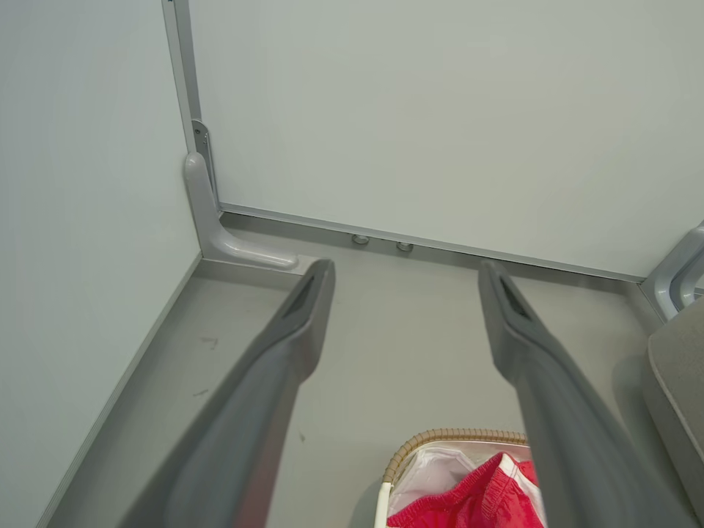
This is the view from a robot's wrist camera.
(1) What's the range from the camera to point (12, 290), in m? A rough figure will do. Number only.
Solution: 0.28
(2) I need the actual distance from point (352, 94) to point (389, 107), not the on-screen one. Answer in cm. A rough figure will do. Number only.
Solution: 6
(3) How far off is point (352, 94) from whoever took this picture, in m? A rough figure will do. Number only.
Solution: 0.53
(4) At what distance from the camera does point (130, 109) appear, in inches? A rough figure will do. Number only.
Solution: 15
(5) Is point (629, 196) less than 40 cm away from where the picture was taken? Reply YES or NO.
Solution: NO
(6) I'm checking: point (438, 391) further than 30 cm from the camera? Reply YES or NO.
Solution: YES
